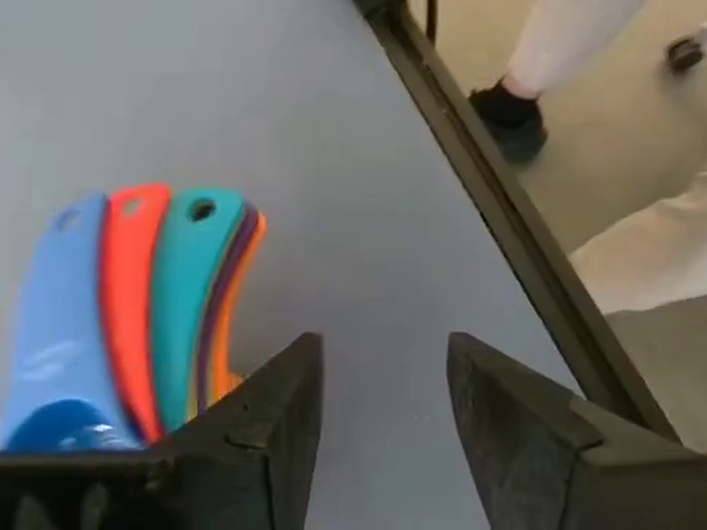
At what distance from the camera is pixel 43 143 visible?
0.941 ft

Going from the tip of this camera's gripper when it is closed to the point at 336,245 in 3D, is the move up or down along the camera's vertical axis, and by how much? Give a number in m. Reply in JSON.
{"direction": "up", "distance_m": 0.030}

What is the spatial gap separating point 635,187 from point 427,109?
3.281 ft

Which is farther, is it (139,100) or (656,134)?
(656,134)

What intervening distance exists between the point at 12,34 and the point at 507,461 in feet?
1.33

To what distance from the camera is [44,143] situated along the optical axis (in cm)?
28.7

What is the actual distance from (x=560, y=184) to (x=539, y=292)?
97.9cm

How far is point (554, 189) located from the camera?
42.52 inches

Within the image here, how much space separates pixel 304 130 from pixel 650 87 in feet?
3.84

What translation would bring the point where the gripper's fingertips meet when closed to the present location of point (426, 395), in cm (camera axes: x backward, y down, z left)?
(-8.9, 3.4, -2.3)

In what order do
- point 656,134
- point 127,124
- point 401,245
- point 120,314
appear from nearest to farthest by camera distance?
point 120,314
point 401,245
point 127,124
point 656,134

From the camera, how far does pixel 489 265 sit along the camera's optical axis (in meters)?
0.21

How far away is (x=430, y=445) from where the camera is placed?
0.19 meters

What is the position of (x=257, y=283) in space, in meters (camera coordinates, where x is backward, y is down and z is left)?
(-0.229, 0.009, 0.047)

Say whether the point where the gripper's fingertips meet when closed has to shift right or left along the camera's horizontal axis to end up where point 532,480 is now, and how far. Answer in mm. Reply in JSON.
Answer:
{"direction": "right", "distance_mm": 18}

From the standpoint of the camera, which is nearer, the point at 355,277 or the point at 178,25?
the point at 355,277

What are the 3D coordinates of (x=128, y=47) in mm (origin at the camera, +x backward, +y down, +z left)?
(-292, -135, 139)

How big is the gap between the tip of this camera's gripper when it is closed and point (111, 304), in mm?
102

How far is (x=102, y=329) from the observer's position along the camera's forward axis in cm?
15.3

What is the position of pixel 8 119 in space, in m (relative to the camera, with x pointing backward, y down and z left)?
(-0.300, -0.093, 0.222)

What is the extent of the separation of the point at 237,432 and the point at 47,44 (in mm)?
354

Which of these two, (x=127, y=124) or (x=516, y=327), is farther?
(x=127, y=124)

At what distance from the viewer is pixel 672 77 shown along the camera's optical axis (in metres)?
1.11

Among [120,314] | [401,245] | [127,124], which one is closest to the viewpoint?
[120,314]

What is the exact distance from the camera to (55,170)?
27.9cm

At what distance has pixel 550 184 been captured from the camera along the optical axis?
1084 mm

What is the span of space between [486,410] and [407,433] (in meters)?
0.12
